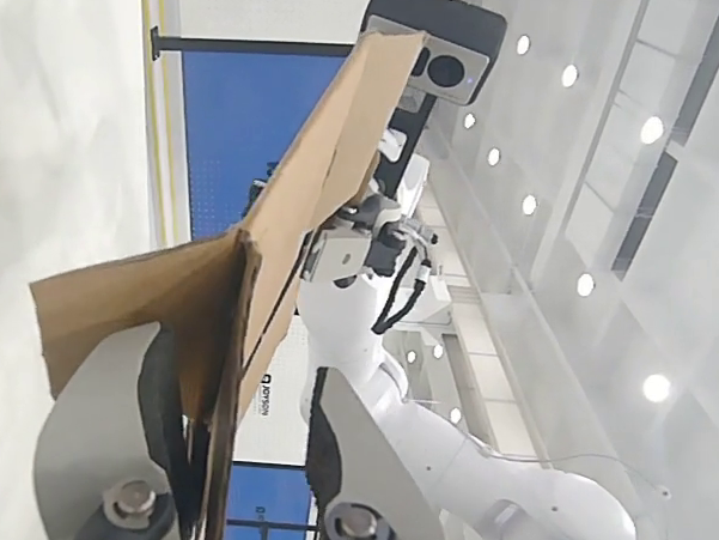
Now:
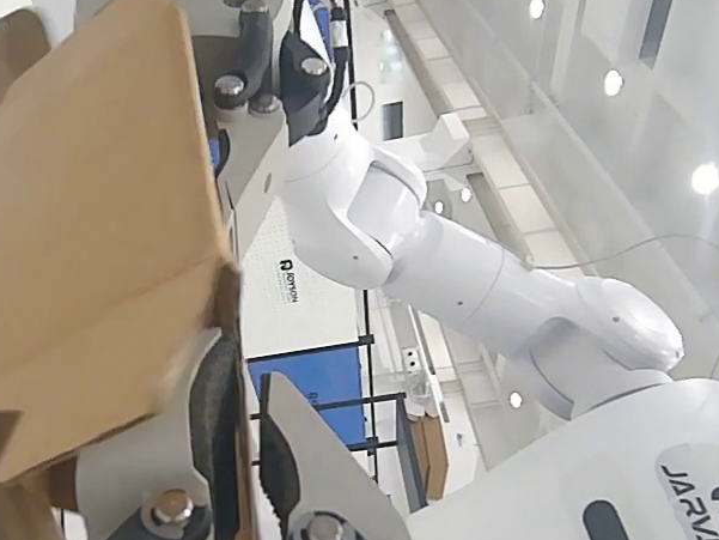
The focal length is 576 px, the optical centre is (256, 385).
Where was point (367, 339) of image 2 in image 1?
hidden
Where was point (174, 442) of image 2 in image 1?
moved
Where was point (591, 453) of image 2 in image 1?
out of view
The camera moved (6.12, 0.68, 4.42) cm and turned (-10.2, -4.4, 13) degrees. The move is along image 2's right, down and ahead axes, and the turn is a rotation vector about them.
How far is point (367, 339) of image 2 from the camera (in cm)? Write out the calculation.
In image 1: hidden, so can't triangulate
Depth ≈ 403.7 cm
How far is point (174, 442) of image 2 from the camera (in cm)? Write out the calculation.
In image 1: it moved, so can't triangulate
Depth ≈ 9.9 cm
